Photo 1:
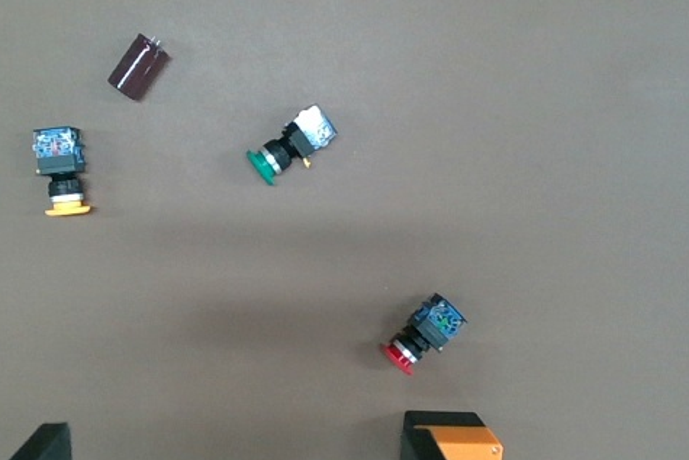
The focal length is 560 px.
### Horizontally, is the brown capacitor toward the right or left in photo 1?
left

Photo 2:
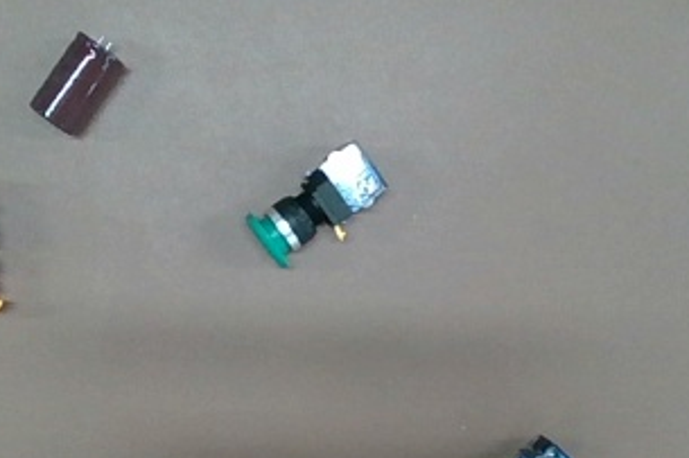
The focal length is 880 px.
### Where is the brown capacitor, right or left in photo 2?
left

